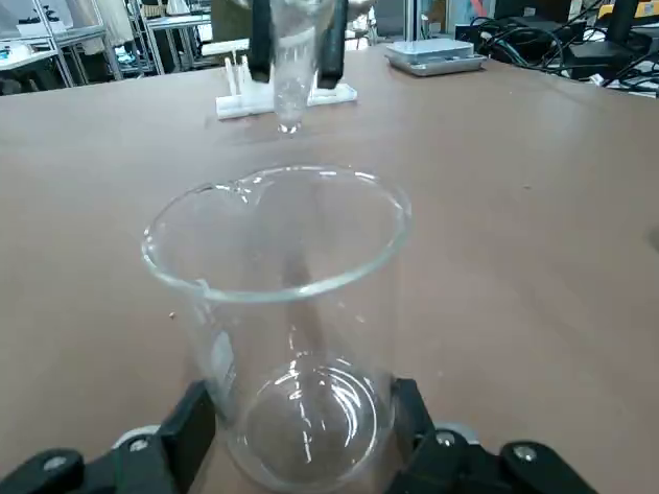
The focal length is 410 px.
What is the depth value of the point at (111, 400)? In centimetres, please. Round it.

The point at (111, 400) has a depth from the camera of 19 centimetres.

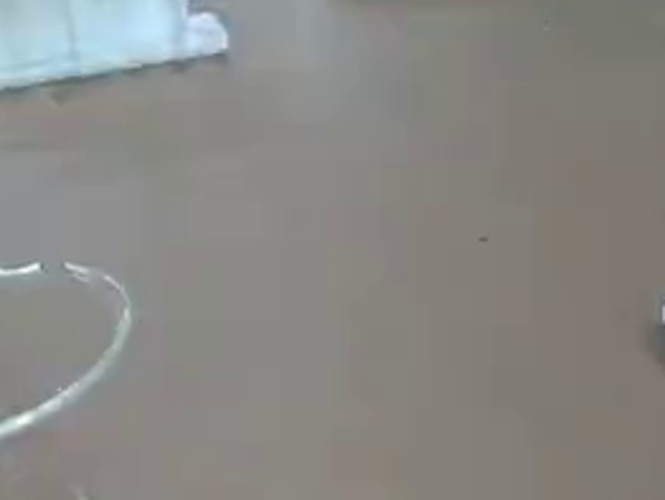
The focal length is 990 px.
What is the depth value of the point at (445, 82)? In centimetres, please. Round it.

The point at (445, 82) has a depth from the camera of 65 centimetres.

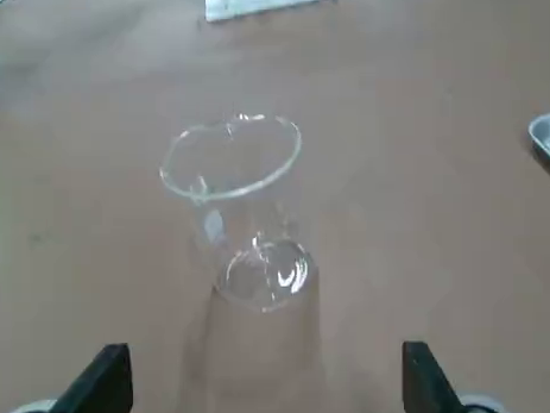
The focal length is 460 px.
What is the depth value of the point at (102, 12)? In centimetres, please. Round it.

The point at (102, 12) has a depth from the camera of 90 centimetres.

